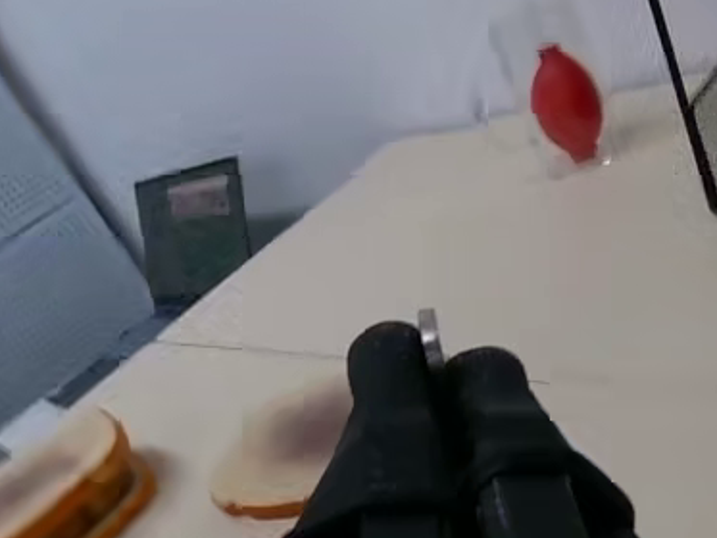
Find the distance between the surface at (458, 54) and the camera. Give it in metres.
0.797 metres.
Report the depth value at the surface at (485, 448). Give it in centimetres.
7.1 centimetres.
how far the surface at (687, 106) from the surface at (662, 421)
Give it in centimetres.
18.4 centimetres.
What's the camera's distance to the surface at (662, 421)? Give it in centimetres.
30.9 centimetres.
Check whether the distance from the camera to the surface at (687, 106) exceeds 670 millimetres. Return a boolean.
False
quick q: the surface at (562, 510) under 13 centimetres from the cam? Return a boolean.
True
